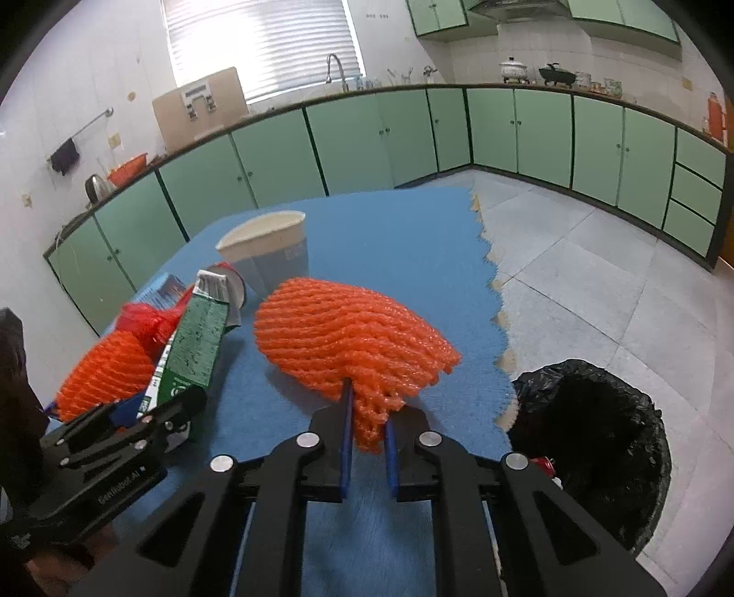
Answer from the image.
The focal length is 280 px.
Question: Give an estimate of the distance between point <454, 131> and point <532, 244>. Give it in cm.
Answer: They're about 133.7 cm apart.

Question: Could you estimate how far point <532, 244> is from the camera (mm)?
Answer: I'd say 1134 mm.

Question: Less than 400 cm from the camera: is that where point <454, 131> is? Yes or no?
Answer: yes

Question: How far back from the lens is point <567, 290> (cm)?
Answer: Maybe 87.7 cm.

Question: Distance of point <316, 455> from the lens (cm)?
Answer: I'd say 7.9 cm.

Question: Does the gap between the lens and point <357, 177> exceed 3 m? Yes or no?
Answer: no

